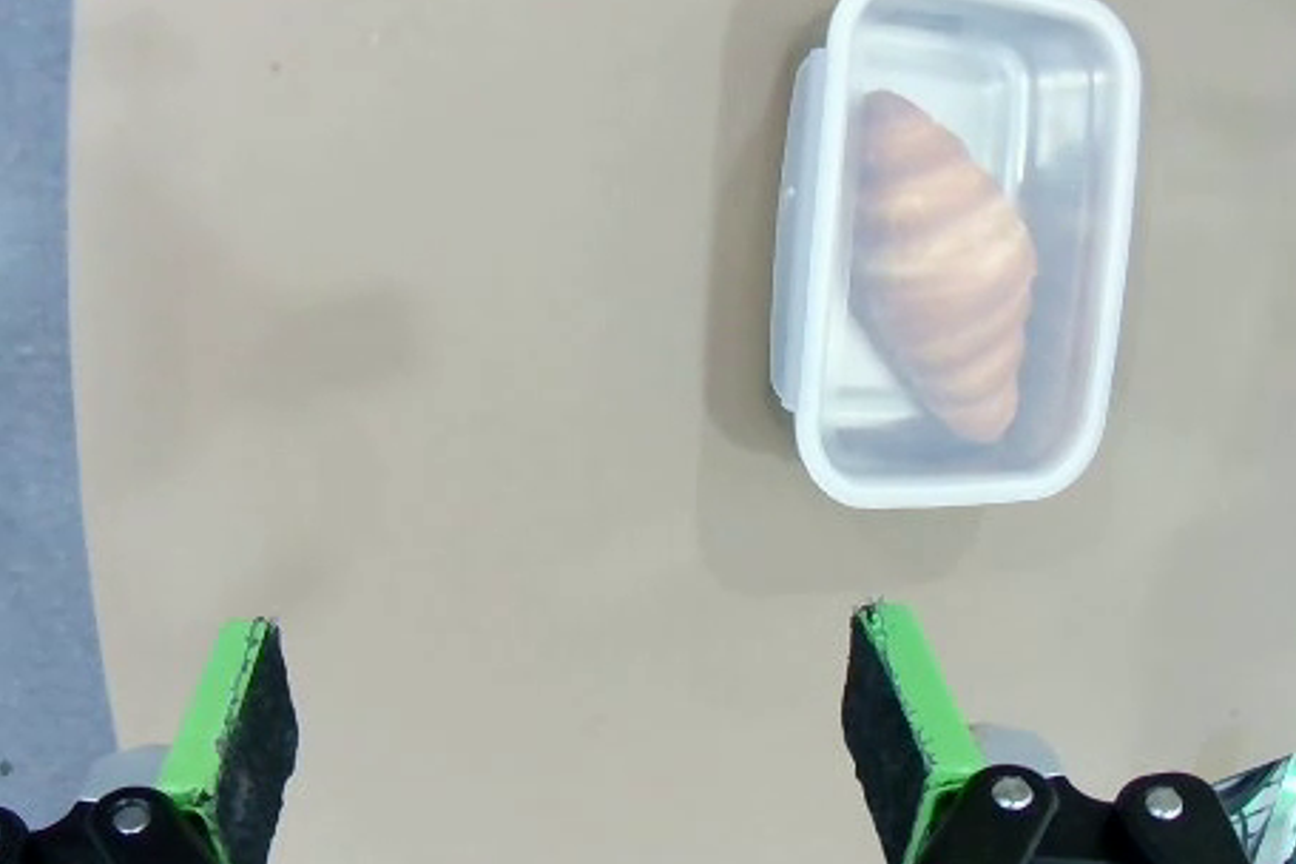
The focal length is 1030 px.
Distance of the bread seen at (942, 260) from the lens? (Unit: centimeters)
41.4 centimeters or so.
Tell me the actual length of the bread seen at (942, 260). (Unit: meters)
Looks like 0.121 meters.
